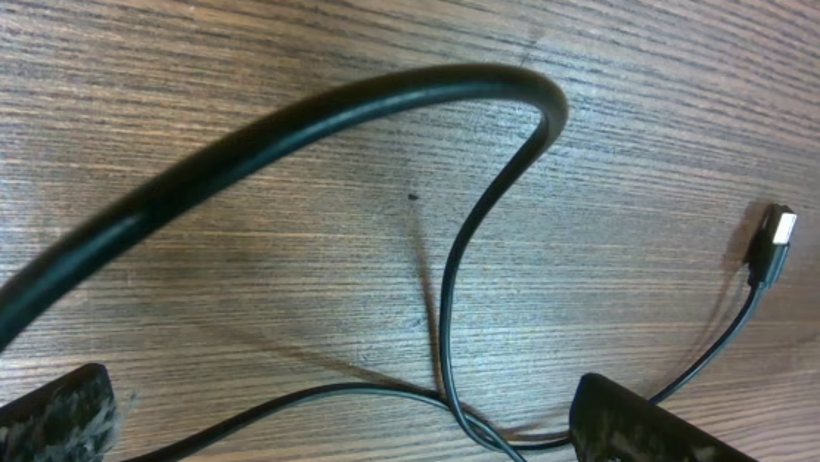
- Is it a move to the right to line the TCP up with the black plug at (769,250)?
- Yes
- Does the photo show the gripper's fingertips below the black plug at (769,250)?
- Yes.
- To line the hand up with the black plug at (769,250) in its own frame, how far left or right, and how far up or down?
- To center the black plug at (769,250) on the tool axis, the gripper moves 16.9 centimeters to the right and 2.0 centimeters down.
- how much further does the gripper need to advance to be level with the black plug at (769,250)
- The axial distance from the jaws to the black plug at (769,250) is 9.5 centimeters.
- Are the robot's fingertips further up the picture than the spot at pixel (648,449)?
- Yes.
